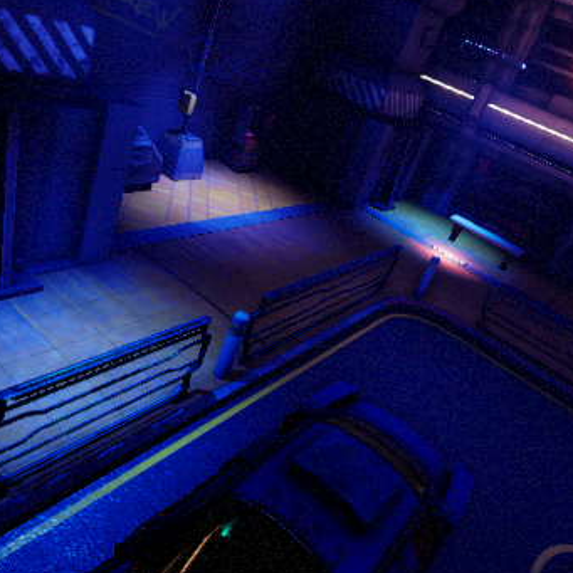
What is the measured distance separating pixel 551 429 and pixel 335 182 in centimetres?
964

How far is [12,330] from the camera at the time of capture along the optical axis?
7327 mm

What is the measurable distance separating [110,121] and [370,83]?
394 inches

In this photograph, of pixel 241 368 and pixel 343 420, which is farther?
pixel 241 368

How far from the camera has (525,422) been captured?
9878mm

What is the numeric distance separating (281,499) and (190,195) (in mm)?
9906

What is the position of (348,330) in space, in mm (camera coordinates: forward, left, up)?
(10498, -1238, -834)

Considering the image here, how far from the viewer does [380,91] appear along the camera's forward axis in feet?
51.2

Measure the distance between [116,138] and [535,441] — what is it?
342 inches

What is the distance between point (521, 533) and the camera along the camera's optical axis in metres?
7.45

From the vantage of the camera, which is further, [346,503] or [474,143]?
[474,143]

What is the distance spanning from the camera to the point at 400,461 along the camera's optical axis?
5449mm

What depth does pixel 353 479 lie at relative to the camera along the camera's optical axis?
4.63 m

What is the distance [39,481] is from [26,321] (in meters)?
2.64

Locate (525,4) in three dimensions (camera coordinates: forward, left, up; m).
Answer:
(16.49, -7.70, 9.09)

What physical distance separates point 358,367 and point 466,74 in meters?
13.4

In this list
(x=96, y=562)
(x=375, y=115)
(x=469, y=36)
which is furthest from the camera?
(x=469, y=36)

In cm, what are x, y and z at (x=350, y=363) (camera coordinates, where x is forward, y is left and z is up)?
(963, -116, -136)

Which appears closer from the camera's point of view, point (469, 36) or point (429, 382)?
point (429, 382)

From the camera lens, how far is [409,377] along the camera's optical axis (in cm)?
989

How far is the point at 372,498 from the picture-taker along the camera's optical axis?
14.9ft

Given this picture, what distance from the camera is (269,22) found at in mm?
14912

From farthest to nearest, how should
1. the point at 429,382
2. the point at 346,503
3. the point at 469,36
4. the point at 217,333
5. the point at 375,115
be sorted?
the point at 469,36
the point at 375,115
the point at 429,382
the point at 217,333
the point at 346,503
